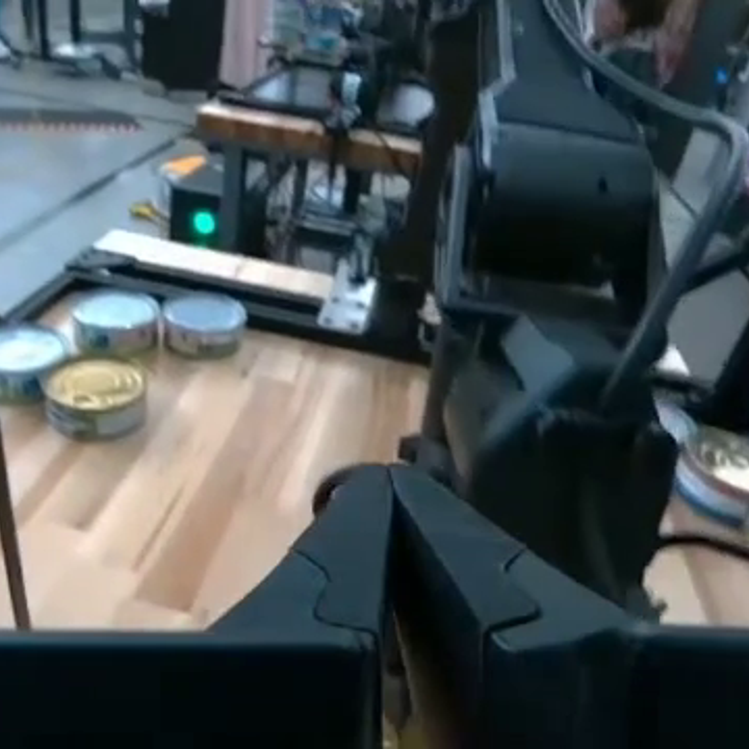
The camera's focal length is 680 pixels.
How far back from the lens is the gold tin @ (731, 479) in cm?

56.4

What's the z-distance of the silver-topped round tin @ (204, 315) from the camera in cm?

69.7

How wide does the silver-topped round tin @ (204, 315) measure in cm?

7.9

